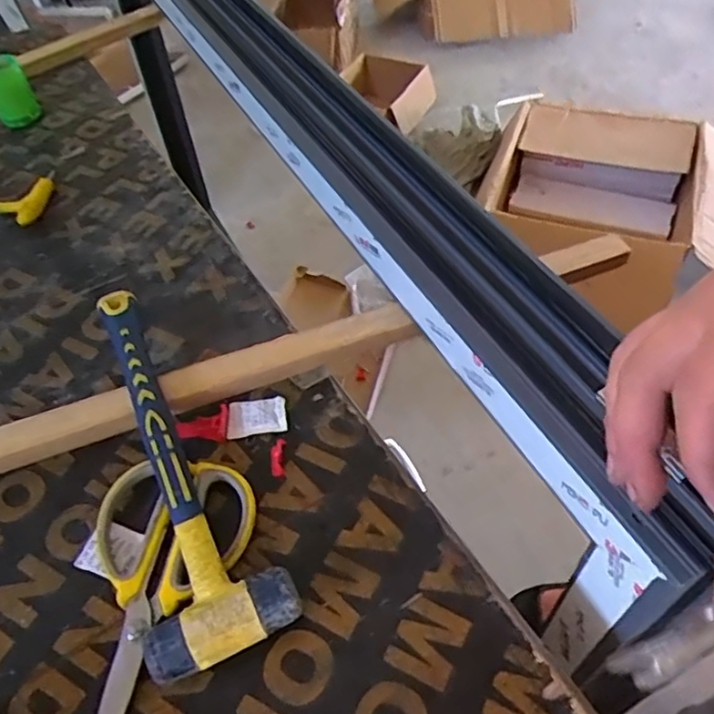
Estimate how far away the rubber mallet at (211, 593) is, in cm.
38.2
